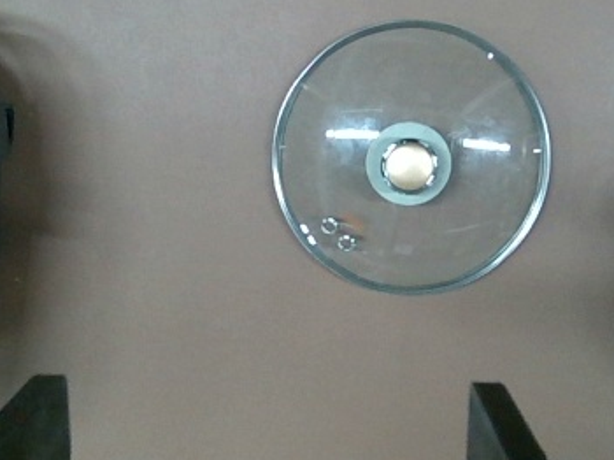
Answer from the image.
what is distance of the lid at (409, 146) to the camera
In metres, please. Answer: The camera is 0.543 m from the lid at (409, 146).
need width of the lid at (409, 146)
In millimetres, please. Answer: Around 243 mm across.
